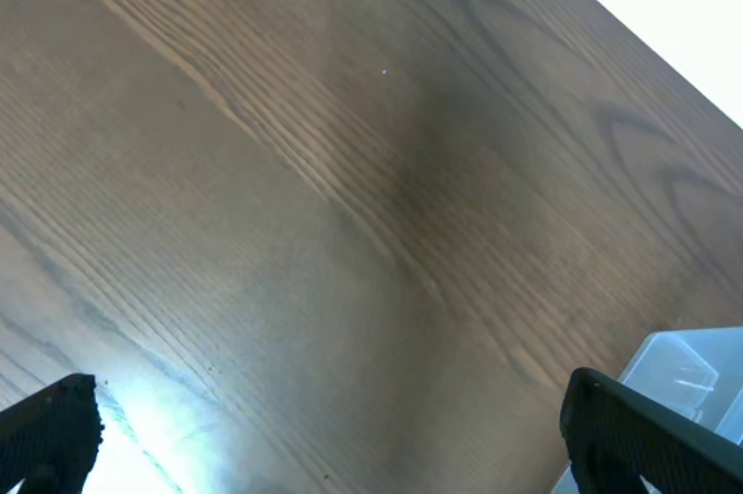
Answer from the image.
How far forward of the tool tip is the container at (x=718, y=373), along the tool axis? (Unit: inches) Still 8.1 in.
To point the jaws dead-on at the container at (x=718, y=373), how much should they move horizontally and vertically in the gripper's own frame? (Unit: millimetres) Move the gripper 299 mm right and 186 mm down.
